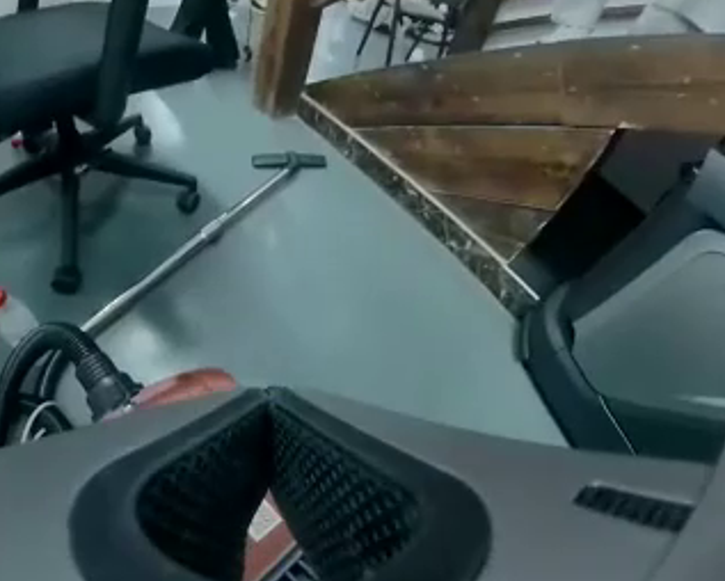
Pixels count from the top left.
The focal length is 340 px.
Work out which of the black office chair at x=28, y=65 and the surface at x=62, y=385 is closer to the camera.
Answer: black office chair at x=28, y=65
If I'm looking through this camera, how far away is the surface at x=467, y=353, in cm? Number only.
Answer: 95.0
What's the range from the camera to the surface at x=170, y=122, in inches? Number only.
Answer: 41.8
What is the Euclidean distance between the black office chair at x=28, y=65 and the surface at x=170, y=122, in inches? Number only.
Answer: 31.8
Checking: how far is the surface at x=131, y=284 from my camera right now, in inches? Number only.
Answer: 27.0
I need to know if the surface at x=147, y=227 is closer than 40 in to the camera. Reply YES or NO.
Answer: YES
